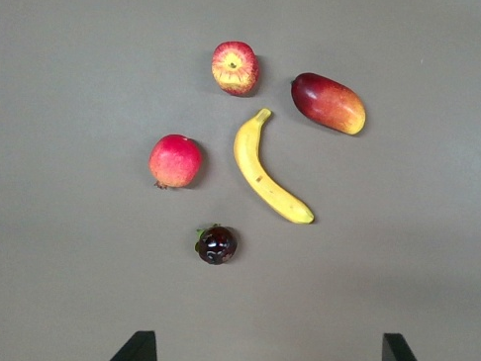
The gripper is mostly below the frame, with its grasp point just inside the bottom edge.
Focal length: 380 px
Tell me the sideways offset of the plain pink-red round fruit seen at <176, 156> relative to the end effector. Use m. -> Left: 0.160 metres.
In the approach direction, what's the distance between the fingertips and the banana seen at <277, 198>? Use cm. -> About 42.9 centimetres.
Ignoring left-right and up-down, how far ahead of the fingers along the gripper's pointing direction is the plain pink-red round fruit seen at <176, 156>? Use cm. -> About 40.2 centimetres.
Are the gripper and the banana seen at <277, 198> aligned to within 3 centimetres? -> No.
